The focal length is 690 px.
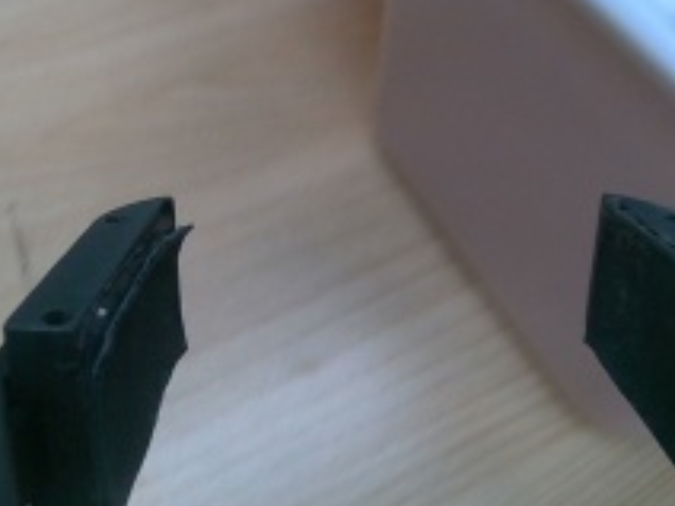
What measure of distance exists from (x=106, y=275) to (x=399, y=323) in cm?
15.9

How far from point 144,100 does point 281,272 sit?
91 millimetres

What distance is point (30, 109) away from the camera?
0.257 m

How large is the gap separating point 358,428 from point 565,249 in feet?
0.264

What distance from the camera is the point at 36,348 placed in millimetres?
68

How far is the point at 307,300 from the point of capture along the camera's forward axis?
230 millimetres

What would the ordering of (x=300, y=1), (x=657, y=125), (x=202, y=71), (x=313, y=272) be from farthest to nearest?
(x=300, y=1)
(x=202, y=71)
(x=313, y=272)
(x=657, y=125)

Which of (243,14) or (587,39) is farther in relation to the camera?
(243,14)

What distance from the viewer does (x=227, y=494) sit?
201 millimetres

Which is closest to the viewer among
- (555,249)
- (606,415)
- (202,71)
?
(555,249)

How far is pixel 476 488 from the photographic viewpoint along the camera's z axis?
0.207 meters

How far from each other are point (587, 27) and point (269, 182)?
0.434 feet

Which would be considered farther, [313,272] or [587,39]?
[313,272]

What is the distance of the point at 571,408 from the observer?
0.719ft

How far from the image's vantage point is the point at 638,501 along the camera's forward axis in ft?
0.684

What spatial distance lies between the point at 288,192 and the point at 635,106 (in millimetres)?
131

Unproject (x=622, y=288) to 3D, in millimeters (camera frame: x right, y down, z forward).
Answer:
(38, 5, 95)

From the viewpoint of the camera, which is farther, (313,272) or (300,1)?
(300,1)

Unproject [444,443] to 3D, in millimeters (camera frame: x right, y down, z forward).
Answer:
(32, 57, 212)

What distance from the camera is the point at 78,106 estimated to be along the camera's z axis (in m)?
0.259

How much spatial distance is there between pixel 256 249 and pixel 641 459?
136mm

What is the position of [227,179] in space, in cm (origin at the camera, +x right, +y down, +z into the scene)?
(-4.0, -2.7, 24.9)

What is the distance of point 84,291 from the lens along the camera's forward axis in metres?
0.074
